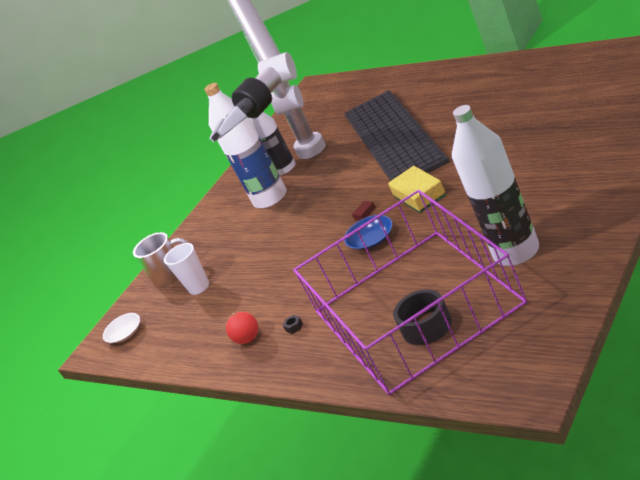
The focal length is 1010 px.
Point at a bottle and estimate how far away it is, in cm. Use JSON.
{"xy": [274, 143], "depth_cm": 240.2}
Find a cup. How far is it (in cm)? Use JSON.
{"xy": [187, 268], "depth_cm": 213.1}
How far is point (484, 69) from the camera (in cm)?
244.8
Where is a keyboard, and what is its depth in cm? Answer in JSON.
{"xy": [394, 136], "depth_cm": 233.9}
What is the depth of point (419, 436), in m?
2.501
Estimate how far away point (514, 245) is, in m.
1.791
